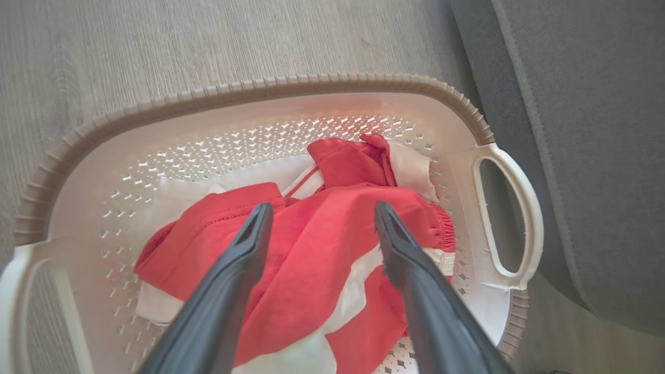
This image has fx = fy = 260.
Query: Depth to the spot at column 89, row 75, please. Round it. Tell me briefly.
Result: 26 cm or so.
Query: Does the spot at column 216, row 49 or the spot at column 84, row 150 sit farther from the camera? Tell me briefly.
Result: Probably the spot at column 216, row 49.
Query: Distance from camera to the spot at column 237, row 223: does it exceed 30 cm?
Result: no
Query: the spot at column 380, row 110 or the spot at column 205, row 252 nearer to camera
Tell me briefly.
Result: the spot at column 205, row 252
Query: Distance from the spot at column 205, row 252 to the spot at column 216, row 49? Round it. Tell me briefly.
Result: Roughly 25 cm in a straight line.
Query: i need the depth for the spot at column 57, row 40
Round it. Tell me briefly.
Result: 25 cm from the camera.
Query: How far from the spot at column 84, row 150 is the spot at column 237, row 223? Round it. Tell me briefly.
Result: Looks like 8 cm.
